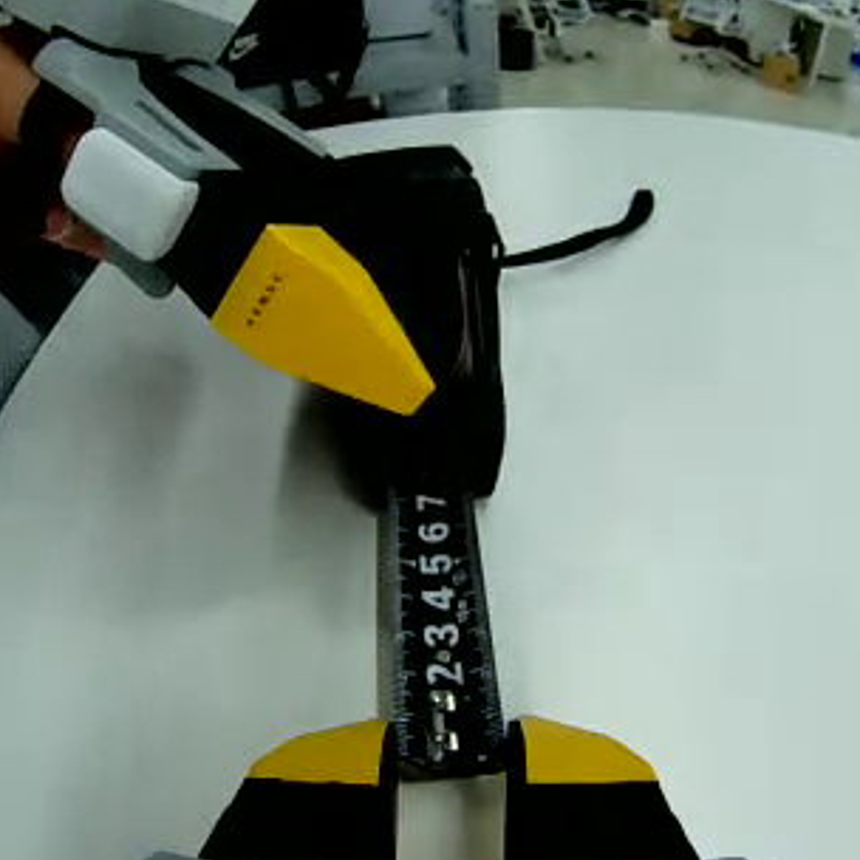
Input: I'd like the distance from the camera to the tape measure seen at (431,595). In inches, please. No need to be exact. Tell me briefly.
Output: The camera sees the tape measure seen at (431,595) at a depth of 5 inches.
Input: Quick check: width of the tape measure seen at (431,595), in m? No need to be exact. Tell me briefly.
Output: The width across the tape measure seen at (431,595) works out to 0.02 metres.
